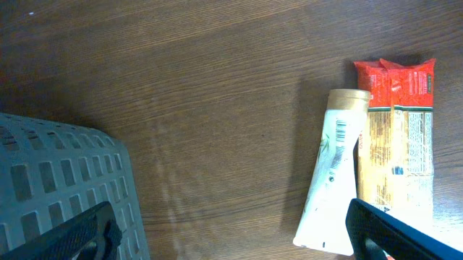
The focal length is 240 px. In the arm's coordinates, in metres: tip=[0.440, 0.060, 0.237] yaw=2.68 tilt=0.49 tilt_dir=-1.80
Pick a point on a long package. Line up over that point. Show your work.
Long package: pixel (396, 169)
Spot straight below the gripper: (253, 158)
Gap right in the picture ≈ 0.177 m
Gap up in the picture ≈ -0.008 m
Picture right, in the arm's axes = (cos(yaw), sin(yaw)) = (cos(2.68), sin(2.68)) = (-0.895, 0.445)
Picture up, in the arm's axes = (-sin(yaw), cos(yaw)) = (-0.445, -0.895)
Move = gap right × picture right + gap up × picture up = 0.177 × (-0.895, 0.445) + (-0.008) × (-0.445, -0.895) = (-0.155, 0.086) m
Target = tip + move = (0.440, 0.060) + (-0.155, 0.086) = (0.285, 0.146) m
Length of the move = √((-0.155)² + 0.086²) = 0.177 m
Lined up already (within 0.02 m)? 0.177 ≥ 0.02, so no
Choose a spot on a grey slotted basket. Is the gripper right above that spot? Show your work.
Grey slotted basket: pixel (66, 168)
Spot straight below the gripper: (253, 158)
Gap right in the picture ≈ -0.169 m
Gap up in the picture ≈ 0.000 m
Picture right, in the arm's axes = (cos(yaw), sin(yaw)) = (cos(2.68), sin(2.68)) = (-0.895, 0.445)
Picture up, in the arm's axes = (-sin(yaw), cos(yaw)) = (-0.445, -0.895)
Move = gap right × picture right + gap up × picture up = -0.169 × (-0.895, 0.445) + 0.000 × (-0.445, -0.895) = (0.151, -0.075) m
Target = tip + move = (0.440, 0.060) + (0.151, -0.075) = (0.591, -0.015) m
Length of the move = √(0.151² + (-0.075)²) = 0.169 m
Lined up (within 0.02 m)? 0.169 ≥ 0.02, so no
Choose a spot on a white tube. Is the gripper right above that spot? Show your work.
White tube: pixel (322, 235)
Spot straight below the gripper: (253, 158)
Gap right in the picture ≈ 0.092 m
Gap up in the picture ≈ -0.098 m
Picture right, in the arm's axes = (cos(yaw), sin(yaw)) = (cos(2.68), sin(2.68)) = (-0.895, 0.445)
Picture up, in the arm's axes = (-sin(yaw), cos(yaw)) = (-0.445, -0.895)
Move = gap right × picture right + gap up × picture up = 0.092 × (-0.895, 0.445) + (-0.098) × (-0.445, -0.895) = (-0.039, 0.129) m
Target = tip + move = (0.440, 0.060) + (-0.039, 0.129) = (0.401, 0.189) m
Length of the move = √((-0.039)² + 0.129²) = 0.135 m
Lined up (within 0.02 m)? 0.135 ≥ 0.02, so no
